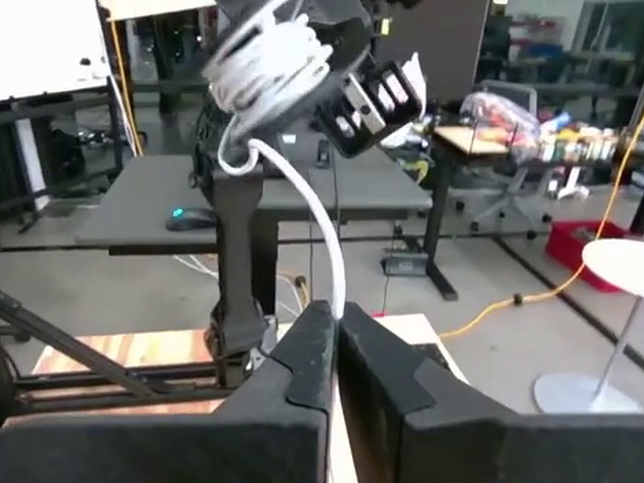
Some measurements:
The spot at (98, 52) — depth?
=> 2.75 meters
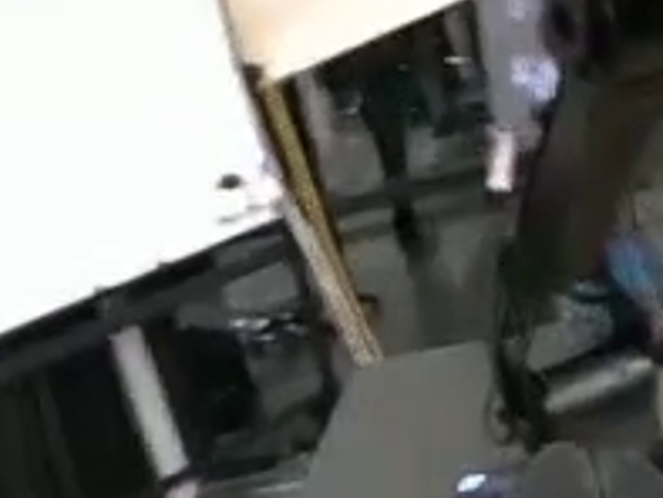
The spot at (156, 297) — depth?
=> 3.17 meters
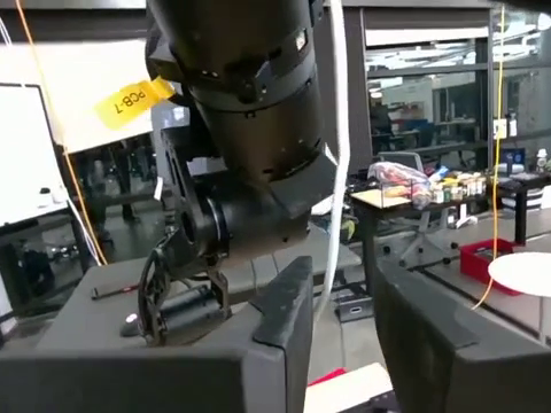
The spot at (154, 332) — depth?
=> 0.40 meters
